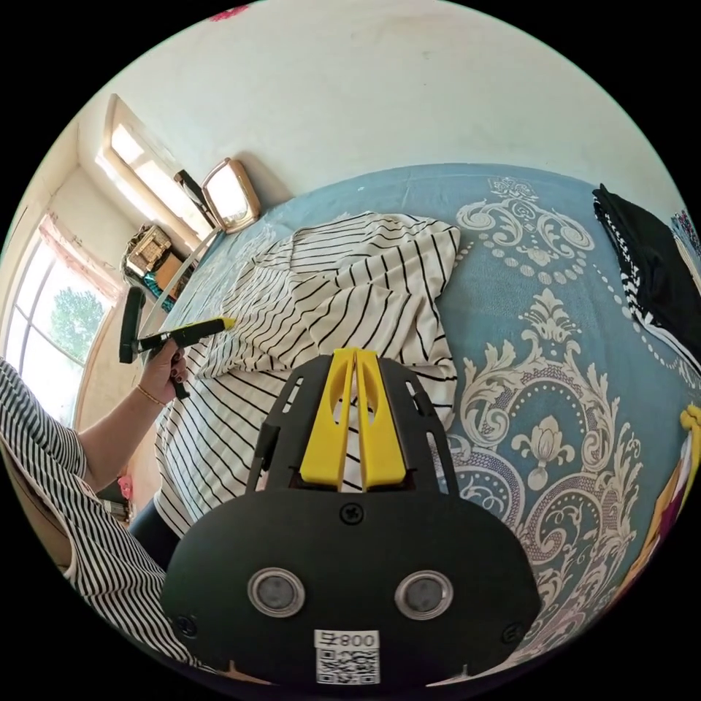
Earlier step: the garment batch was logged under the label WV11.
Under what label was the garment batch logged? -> The garment batch was logged under the label WV11.
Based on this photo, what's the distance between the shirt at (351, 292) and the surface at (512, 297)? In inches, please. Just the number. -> 8.8
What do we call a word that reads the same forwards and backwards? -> A word that reads the same forwards and backwards is called a palindrome.
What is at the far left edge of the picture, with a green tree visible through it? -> A window
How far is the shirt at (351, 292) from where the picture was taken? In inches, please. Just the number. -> 11.6
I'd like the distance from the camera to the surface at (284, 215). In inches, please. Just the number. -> 28.0
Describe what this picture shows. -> A person in a striped top holds a black and yellow gripper tool over a striped garment spread on a blue patterned bed, with another gripper in the foreground.
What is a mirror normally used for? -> A mirror is normally used for looking at your own reflection.
